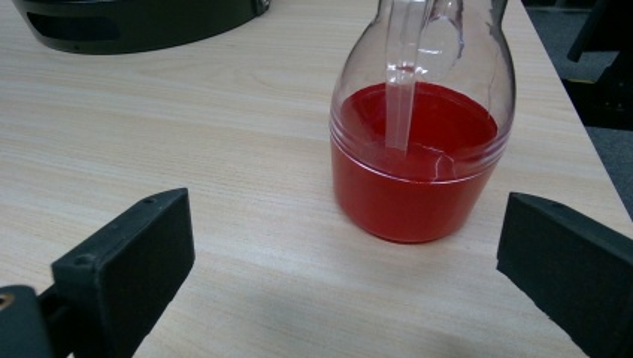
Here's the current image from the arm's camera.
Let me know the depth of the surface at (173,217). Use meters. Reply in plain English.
The surface at (173,217) has a depth from the camera of 0.077 m.

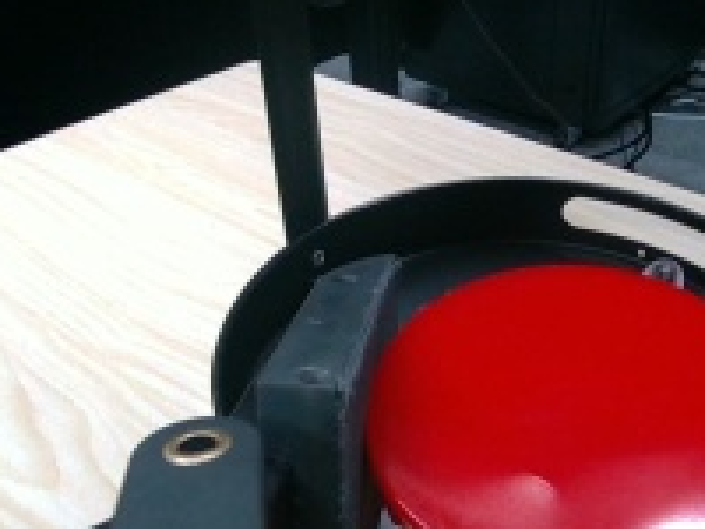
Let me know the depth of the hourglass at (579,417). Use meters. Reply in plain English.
The hourglass at (579,417) has a depth from the camera of 0.071 m.

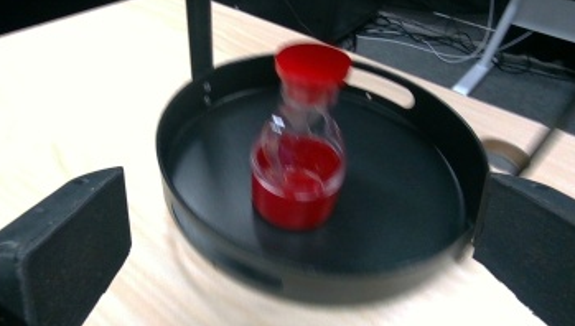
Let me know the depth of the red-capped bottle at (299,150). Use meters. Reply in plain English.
The red-capped bottle at (299,150) has a depth from the camera of 0.223 m.

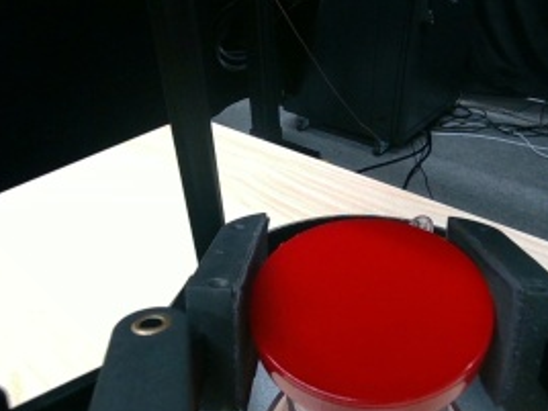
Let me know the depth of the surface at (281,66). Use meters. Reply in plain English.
The surface at (281,66) has a depth from the camera of 1.839 m.

